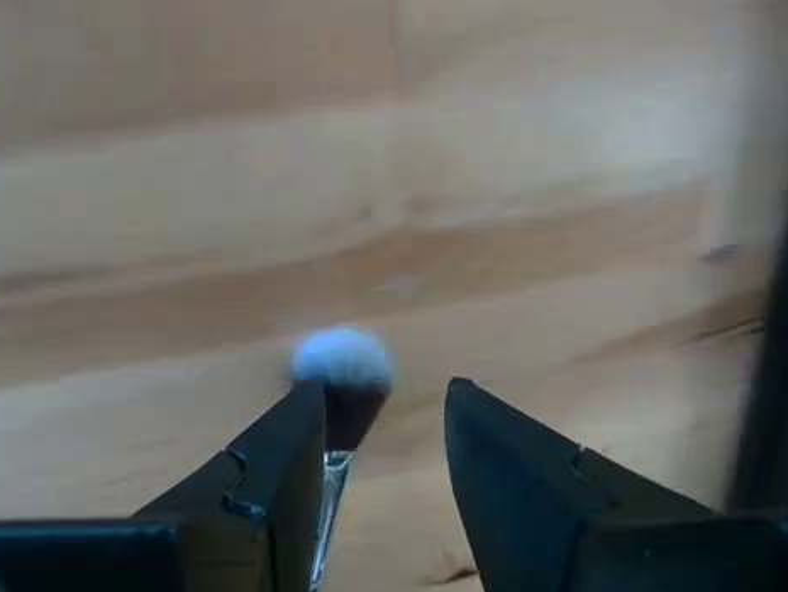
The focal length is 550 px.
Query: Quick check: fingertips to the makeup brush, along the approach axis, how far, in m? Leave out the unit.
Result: 0.017
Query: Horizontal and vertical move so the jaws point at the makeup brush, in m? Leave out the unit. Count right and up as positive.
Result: (-0.010, 0.001)
